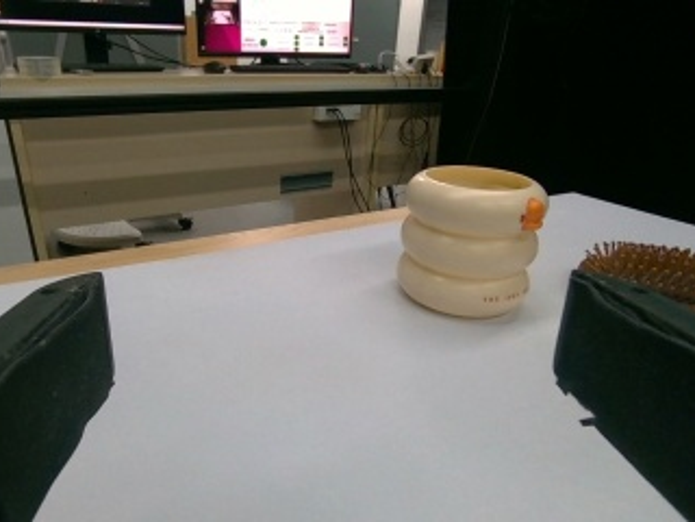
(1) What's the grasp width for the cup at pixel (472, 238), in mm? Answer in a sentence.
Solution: The real width of the cup at pixel (472, 238) is roughly 100 millimeters.
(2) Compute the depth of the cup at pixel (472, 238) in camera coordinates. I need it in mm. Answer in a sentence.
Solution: Measured from the camera, the cup at pixel (472, 238) is 333 millimeters away.
